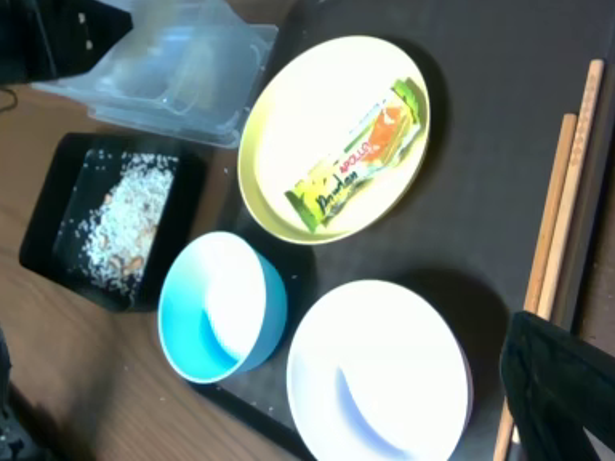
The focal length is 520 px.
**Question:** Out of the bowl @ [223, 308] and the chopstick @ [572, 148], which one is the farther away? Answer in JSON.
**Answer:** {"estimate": "bowl"}

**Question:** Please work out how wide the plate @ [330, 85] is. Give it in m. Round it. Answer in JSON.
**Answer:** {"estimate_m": 0.18}

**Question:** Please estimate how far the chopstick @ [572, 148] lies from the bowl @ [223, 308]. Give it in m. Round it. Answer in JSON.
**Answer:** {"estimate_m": 0.30}

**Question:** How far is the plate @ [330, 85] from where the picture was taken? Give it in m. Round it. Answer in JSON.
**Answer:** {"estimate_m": 0.47}

